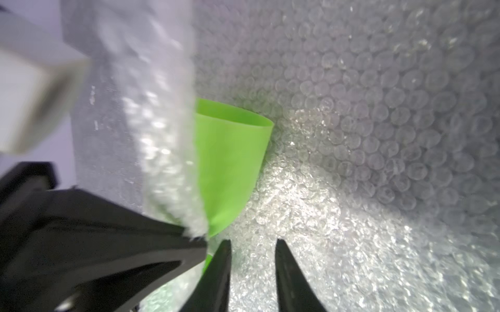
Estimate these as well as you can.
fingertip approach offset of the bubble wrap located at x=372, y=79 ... 59mm.
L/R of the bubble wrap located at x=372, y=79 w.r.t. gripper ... Right.
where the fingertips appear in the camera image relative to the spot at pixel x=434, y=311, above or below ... Above.
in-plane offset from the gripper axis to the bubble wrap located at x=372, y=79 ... Right by 77mm, up by 76mm.
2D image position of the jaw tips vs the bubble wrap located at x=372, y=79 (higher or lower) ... Lower.
